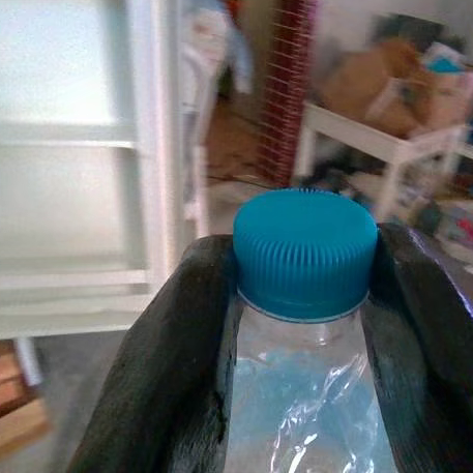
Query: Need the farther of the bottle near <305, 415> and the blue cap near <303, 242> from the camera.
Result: the bottle
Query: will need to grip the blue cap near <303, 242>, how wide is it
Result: 2.7 cm
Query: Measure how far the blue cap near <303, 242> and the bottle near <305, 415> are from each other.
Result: 5.3 cm
